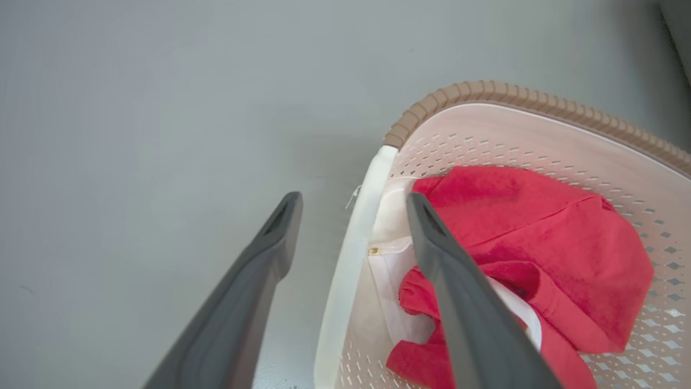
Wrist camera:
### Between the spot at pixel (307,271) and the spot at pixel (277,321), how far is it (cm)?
Around 5 centimetres.

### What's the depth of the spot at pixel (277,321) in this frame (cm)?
I'd say 22 centimetres.

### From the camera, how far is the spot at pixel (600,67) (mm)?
The camera is 330 millimetres from the spot at pixel (600,67).

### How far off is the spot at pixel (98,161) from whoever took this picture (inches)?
That's 8 inches.

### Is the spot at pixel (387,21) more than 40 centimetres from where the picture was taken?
no

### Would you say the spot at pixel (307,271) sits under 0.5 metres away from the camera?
yes

